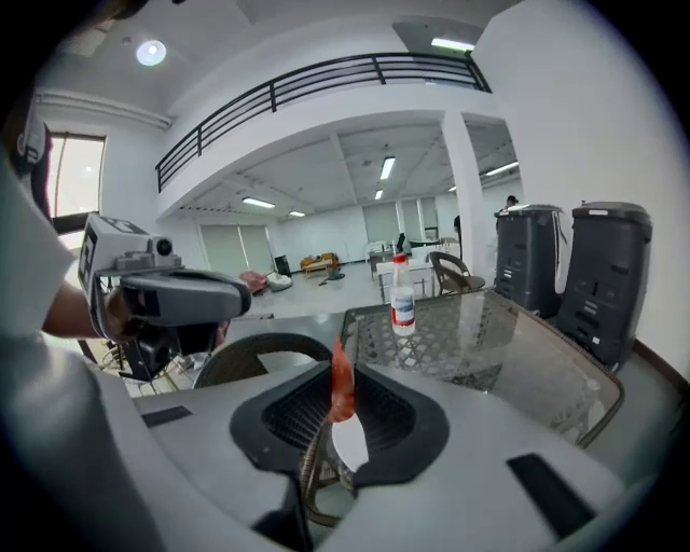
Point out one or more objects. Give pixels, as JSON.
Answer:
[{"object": "small orange shrimp", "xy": [341, 387]}]

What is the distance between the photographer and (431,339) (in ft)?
1.312

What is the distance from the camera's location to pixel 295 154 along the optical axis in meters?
2.158

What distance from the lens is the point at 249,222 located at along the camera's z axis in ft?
15.613

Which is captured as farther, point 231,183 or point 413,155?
point 413,155

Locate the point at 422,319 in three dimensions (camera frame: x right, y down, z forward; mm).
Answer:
(252, 126, 494)

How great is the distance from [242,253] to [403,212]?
5697 mm

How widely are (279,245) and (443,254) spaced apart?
239.50 inches

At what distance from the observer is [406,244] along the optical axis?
585.6 cm

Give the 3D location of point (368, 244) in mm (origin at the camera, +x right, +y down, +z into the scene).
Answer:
(866, -1374, 5921)

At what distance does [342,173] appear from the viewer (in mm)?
3050

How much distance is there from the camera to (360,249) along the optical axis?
5.985 meters

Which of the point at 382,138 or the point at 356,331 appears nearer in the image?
the point at 356,331

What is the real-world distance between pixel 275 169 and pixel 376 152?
6.215ft

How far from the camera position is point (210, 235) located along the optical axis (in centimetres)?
337.8

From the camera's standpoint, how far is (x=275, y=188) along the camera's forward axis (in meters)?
3.265

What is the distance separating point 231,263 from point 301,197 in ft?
8.982
